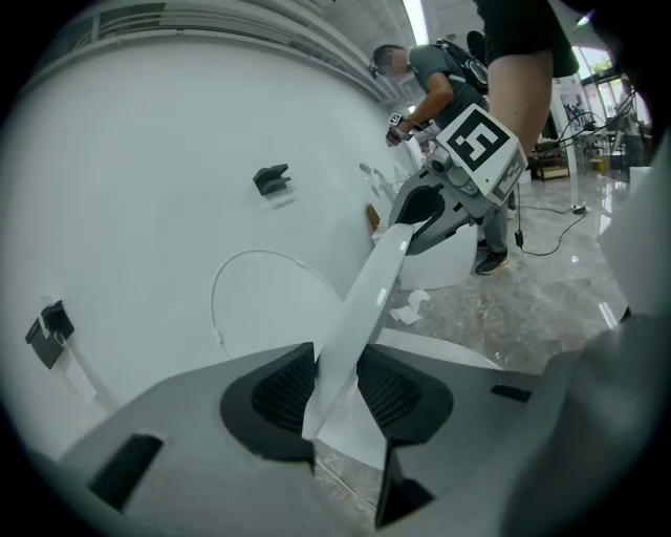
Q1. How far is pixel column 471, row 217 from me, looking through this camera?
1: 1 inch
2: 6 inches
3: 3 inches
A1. 2

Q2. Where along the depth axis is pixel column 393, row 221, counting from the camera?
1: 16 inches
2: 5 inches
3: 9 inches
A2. 3

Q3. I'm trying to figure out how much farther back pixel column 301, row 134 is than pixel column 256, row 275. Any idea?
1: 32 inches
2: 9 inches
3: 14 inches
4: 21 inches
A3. 4

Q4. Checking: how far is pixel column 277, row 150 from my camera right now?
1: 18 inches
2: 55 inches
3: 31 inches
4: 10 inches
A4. 3

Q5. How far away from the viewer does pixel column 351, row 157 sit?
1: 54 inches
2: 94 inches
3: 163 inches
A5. 1

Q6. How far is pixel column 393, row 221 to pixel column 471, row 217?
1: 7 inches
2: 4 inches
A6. 2

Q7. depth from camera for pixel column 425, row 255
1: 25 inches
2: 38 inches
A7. 2

